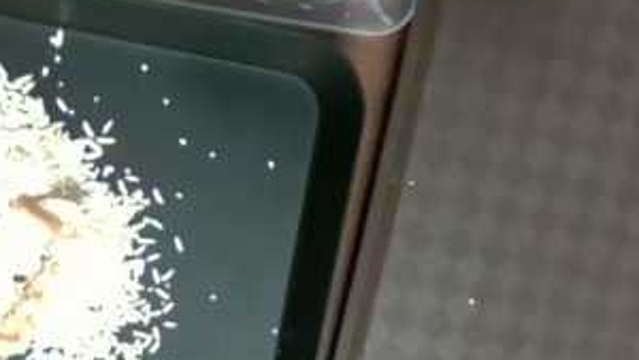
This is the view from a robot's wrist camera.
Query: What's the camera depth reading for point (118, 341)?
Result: 27.2 centimetres
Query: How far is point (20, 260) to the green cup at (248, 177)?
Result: I can't find the green cup in this picture.
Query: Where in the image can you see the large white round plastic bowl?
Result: The camera can't see the large white round plastic bowl from here.
